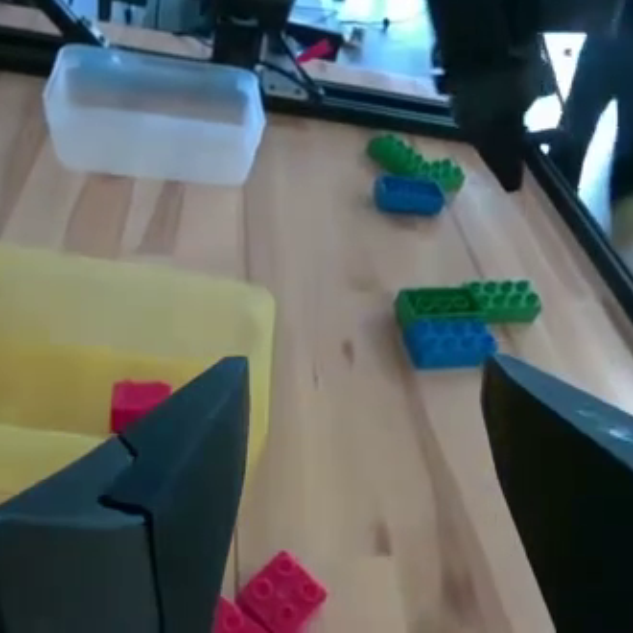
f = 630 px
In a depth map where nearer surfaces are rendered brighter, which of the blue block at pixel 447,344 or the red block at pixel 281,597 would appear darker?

the blue block

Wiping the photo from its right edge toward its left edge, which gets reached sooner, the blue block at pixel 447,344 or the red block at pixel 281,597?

the blue block

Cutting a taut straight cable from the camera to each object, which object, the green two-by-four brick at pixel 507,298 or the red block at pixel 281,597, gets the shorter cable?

the red block

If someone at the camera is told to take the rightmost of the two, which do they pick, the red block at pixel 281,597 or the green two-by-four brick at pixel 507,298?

the green two-by-four brick

